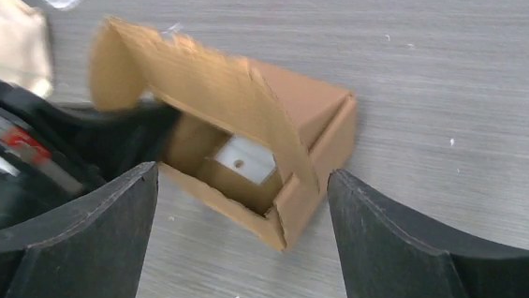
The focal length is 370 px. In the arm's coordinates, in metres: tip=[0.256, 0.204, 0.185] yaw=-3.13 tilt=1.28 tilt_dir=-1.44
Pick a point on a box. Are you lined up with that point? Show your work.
Box: pixel (245, 105)
Where the gripper would land if it went straight down: (312, 218)
Offset right in the image ≈ -0.004 m
Offset up in the image ≈ 0.038 m
Image right, in the arm's axes = (cos(yaw), sin(yaw)) = (cos(-3.13), sin(-3.13)) = (-1.000, -0.012)
Image up, in the arm's axes = (-sin(yaw), cos(yaw)) = (0.012, -1.000)
Move = offset right · image right + offset up · image up = -0.004 · (-1.000, -0.012) + 0.038 · (0.012, -1.000) = (0.004, -0.038) m
Target = tip + move = (0.256, 0.204) + (0.004, -0.038) = (0.260, 0.166) m
Distance to move = √(0.004² + (-0.038)²) = 0.038 m
Lined up (within 0.02 m)? 0.038 ≥ 0.02, so no
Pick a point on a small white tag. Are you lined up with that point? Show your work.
Small white tag: pixel (242, 155)
Where the gripper would land if it went straight down: (312, 218)
Offset right in the image ≈ -0.057 m
Offset up in the image ≈ 0.057 m
Image right, in the arm's axes = (cos(yaw), sin(yaw)) = (cos(-3.13), sin(-3.13)) = (-1.000, -0.012)
Image up, in the arm's axes = (-sin(yaw), cos(yaw)) = (0.012, -1.000)
Move = offset right · image right + offset up · image up = -0.057 · (-1.000, -0.012) + 0.057 · (0.012, -1.000) = (0.058, -0.056) m
Target = tip + move = (0.256, 0.204) + (0.058, -0.056) = (0.314, 0.148) m
Distance to move = √(0.058² + (-0.056)²) = 0.081 m
Lined up (within 0.02 m)? 0.081 ≥ 0.02, so no
